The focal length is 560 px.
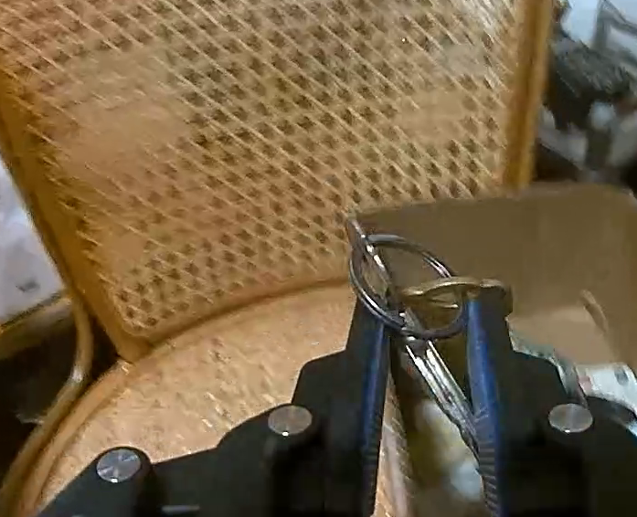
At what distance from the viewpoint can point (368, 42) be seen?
1.095ft

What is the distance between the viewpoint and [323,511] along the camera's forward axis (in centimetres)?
7.5

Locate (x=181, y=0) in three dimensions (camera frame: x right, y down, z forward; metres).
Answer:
(-0.087, -0.148, 0.304)

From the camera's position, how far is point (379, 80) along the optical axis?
0.348 m

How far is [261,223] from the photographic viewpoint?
0.392 metres

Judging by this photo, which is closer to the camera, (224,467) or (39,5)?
(224,467)

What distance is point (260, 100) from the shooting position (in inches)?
13.54

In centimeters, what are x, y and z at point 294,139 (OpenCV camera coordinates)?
(-1.6, -7.7, 36.3)

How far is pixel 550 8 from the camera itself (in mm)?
324

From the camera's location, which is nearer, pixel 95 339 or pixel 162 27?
pixel 162 27

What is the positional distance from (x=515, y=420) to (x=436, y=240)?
255mm

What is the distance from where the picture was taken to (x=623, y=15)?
0.852 m

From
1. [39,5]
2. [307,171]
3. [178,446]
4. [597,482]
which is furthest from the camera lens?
[307,171]

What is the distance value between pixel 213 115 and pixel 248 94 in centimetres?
2.6

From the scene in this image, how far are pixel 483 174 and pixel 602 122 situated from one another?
0.330m

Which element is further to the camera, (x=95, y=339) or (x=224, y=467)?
(x=95, y=339)

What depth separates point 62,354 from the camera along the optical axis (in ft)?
2.019

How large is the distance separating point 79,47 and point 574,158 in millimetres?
601

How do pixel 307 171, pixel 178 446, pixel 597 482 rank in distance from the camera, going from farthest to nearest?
1. pixel 307 171
2. pixel 178 446
3. pixel 597 482

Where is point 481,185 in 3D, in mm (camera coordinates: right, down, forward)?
(113, -50, 380)

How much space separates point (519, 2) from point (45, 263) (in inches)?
16.06

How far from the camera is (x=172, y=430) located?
351mm

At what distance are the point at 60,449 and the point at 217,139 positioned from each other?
240mm
